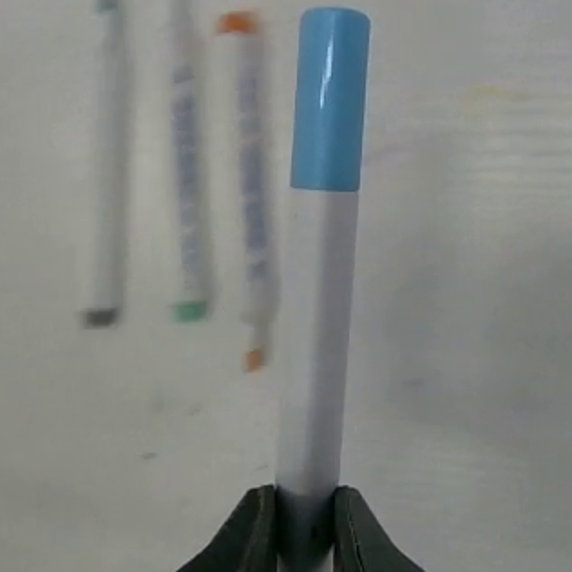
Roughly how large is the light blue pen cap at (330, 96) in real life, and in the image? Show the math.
True size ≈ 2.9 cm
Endpoints: (324, 188), (336, 8)
Size in pixels = √((336 − 324)² + (188 − 8)²) = 180 px
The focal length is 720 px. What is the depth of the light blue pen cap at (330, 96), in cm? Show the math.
Distance from the camera = focal length × true size / size in pixels = 720 × 2.9 / 180 = 11.6 cm
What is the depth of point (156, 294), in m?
0.25
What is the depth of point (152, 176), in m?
0.24
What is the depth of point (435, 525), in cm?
23.4
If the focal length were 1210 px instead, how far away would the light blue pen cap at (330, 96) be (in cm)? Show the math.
Distance from the camera = focal length × true size / size in pixels = 1210 × 2.9 / 180 = 19.5 cm
